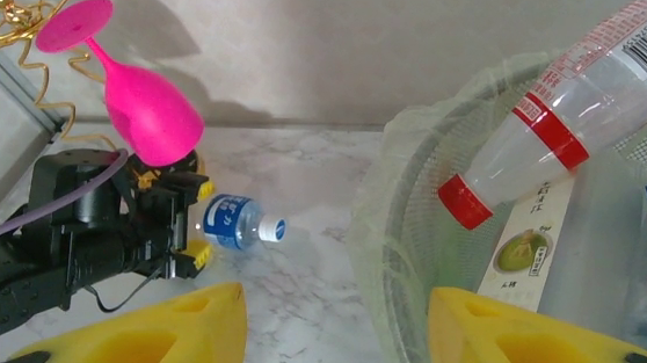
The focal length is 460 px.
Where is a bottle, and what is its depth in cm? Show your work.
Position in the image: (630, 70)
Endpoints: (560, 56), (626, 136)
Apparent span = √((626 - 560)² + (136 - 56)²) = 104 px
Actual span ≈ 5.3 cm
Distance from the camera = focal length · actual span / apparent span = 460 · 5.3 / 104 = 23.4 cm
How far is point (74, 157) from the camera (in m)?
0.400
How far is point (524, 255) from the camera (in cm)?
21.3
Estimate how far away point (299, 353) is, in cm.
47.1
